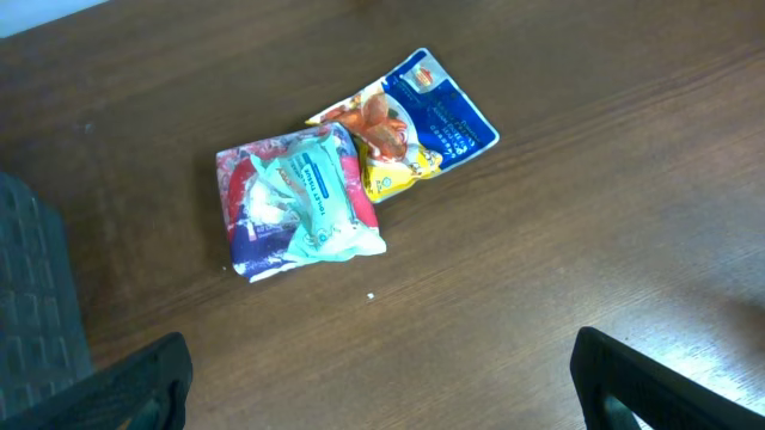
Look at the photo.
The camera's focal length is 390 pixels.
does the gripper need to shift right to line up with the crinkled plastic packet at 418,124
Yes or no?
yes
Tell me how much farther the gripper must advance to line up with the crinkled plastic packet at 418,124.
approximately 344 millimetres
